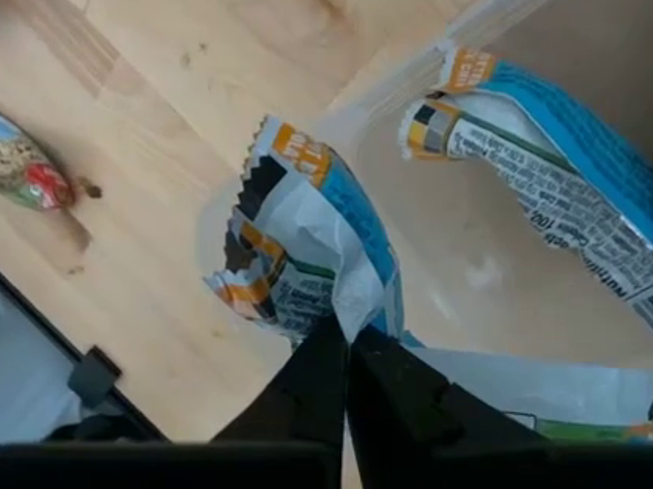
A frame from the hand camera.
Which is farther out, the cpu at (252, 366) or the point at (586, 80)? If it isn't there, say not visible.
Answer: not visible
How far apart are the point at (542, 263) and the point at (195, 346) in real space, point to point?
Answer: 0.175 m.
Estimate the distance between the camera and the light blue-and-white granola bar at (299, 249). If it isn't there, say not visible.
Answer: 0.103 m.
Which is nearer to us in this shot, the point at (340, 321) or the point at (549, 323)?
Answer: The point at (340, 321).
